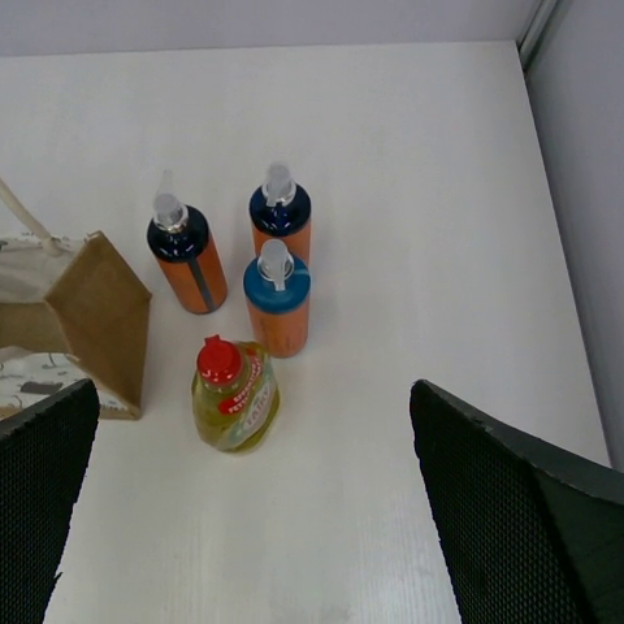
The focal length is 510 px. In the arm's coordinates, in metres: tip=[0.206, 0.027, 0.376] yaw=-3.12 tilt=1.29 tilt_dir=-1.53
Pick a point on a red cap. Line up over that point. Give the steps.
Red cap: at (219, 358)
Going straight down, the gripper lands at: (278, 492)
Offset right in the image: about -0.033 m
Offset up in the image: about 0.066 m
Image right, in the arm's axes = (cos(yaw), sin(yaw)) = (cos(-3.12), sin(-3.12)) = (-1.000, -0.022)
Image up, in the arm's axes = (-sin(yaw), cos(yaw)) = (0.022, -1.000)
Move = offset right * image right + offset up * image up = -0.033 * (-1.000, -0.022) + 0.066 * (0.022, -1.000) = (0.034, -0.065) m
Target = tip + move = (0.206, 0.027) + (0.034, -0.065) = (0.240, -0.038) m
Distance to move = sqrt(0.034^2 + (-0.065)^2) = 0.073 m
Lined up already (within 0.02 m)? 0.073 >= 0.02, so no
